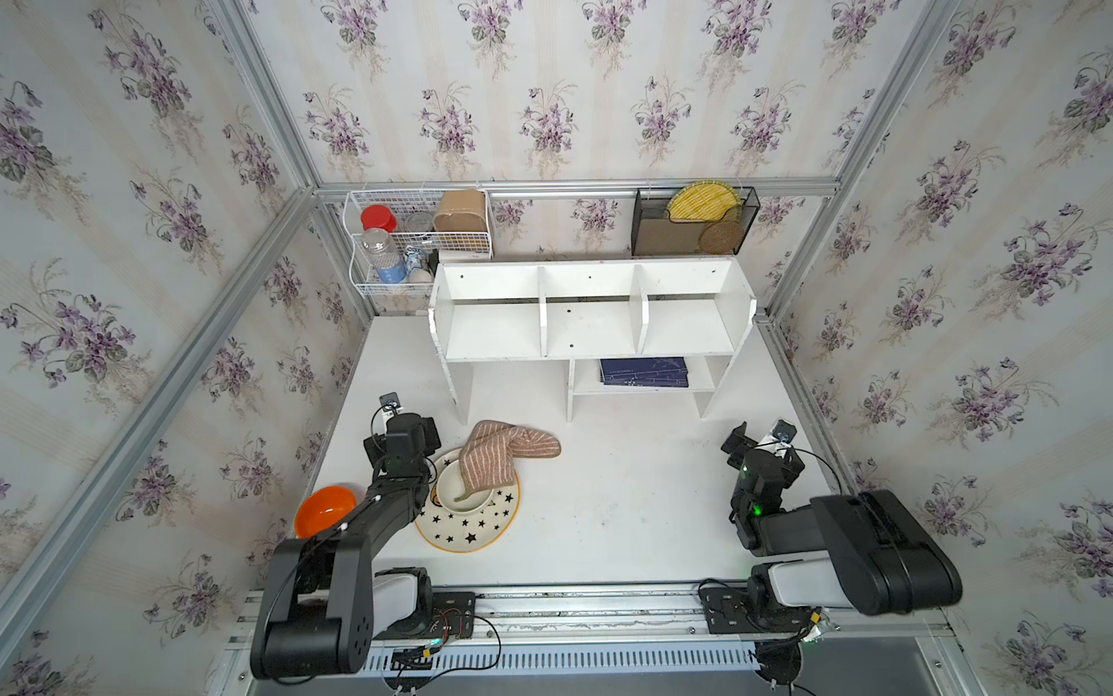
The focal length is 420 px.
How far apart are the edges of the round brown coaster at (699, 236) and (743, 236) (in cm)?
10.3
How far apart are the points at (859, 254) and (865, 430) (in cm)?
39.7
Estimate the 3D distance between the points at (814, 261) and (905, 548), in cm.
84.6
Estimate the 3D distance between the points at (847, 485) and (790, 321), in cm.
47.1
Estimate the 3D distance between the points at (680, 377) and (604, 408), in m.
0.205
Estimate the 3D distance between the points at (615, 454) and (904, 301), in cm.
66.7
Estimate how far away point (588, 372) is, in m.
0.939
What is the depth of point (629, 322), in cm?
87.5
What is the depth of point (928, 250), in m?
0.803
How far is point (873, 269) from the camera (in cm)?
92.5
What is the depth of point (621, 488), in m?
0.913
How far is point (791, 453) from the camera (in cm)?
83.8
